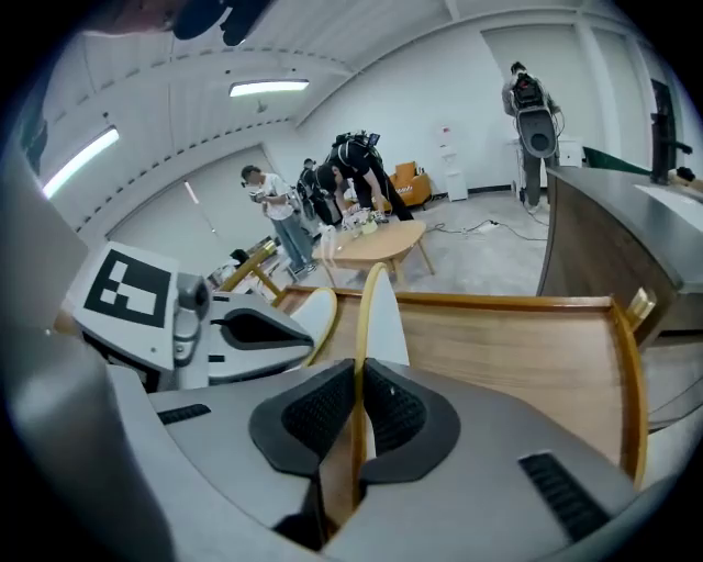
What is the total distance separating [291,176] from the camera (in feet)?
10.05

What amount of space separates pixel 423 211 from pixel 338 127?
7.642 ft

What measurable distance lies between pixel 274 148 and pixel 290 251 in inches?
96.46

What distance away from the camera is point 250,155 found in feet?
8.19

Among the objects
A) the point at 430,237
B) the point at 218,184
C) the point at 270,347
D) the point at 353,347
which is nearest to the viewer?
the point at 270,347

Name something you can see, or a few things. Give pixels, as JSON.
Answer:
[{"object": "thin yellow-edged sole", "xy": [372, 313]}]

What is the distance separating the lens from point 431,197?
8.619 feet

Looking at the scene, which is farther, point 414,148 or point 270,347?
point 414,148

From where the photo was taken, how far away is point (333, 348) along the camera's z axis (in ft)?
0.80

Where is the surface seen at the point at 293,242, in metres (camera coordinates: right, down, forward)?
(-0.919, -0.519, 2.171)

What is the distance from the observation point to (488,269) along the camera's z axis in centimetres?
102.7

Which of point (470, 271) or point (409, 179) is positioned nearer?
point (470, 271)

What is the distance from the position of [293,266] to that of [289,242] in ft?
1.29

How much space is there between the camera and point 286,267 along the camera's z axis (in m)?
2.40

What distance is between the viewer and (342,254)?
1.14 meters

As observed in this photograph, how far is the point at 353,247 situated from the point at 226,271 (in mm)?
2668

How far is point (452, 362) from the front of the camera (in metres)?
0.15

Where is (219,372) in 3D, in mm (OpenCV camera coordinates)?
(-107, 71, 94)
